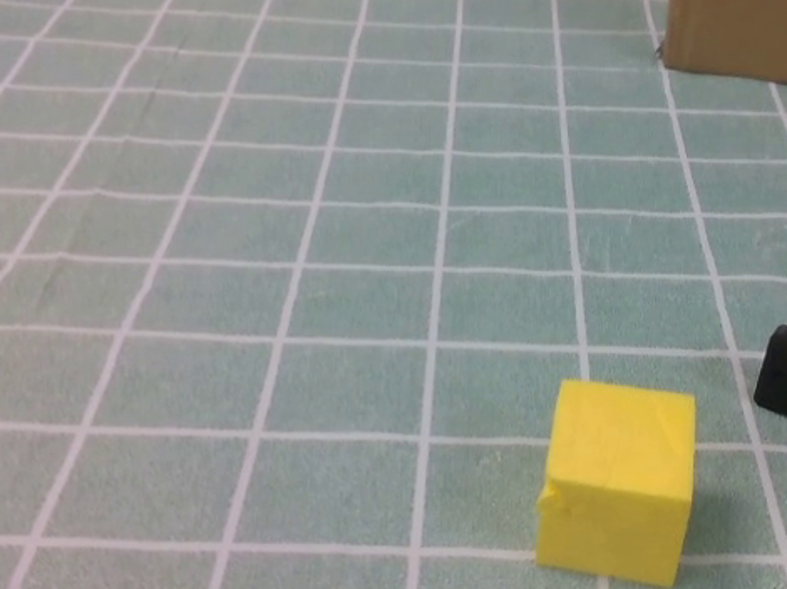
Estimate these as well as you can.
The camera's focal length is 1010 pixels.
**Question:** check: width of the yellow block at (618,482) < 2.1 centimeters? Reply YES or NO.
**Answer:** NO.

